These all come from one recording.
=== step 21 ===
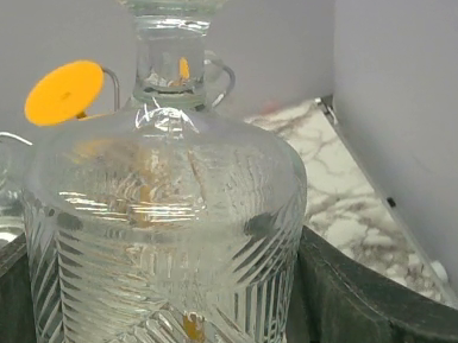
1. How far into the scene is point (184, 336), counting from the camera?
The camera is 99 millimeters from point (184, 336).
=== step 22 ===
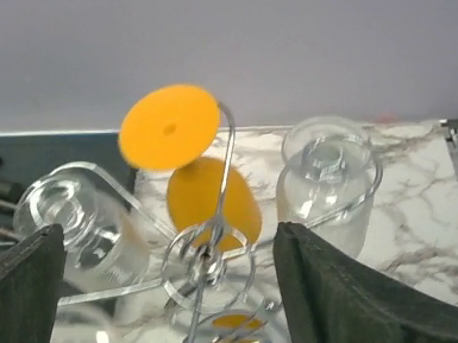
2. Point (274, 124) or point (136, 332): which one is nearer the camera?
Point (136, 332) sits closer.
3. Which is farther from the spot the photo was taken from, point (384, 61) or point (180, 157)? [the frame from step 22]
Point (384, 61) is the farther one.
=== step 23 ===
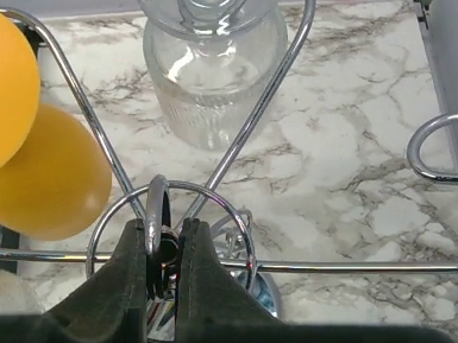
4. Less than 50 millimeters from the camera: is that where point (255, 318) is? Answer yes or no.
yes
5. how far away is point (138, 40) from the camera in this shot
Roughly 564 millimeters.
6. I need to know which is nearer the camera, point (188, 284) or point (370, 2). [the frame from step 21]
Point (188, 284), it seems.
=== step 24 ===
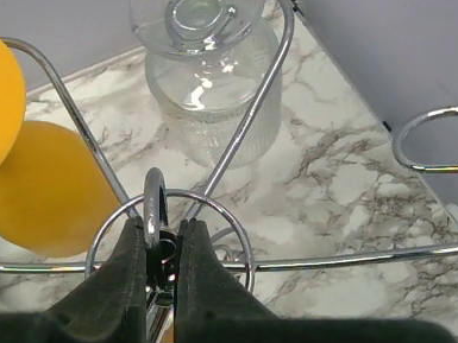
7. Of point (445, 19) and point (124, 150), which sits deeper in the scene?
I think point (124, 150).
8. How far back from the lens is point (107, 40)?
About 563 millimeters.
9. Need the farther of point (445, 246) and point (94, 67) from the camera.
My answer is point (94, 67).
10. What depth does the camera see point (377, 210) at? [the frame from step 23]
I'd say 498 millimeters.
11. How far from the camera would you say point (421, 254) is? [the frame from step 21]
It's 626 millimeters away.
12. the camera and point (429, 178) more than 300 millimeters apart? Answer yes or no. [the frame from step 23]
yes
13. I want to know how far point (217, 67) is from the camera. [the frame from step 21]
The depth is 744 millimeters.
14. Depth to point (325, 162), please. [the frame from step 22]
Approximately 305 millimeters.
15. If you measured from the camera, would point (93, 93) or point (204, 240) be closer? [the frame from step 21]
Point (204, 240) is nearer.
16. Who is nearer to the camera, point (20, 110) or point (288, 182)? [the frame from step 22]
The nearer one is point (288, 182).
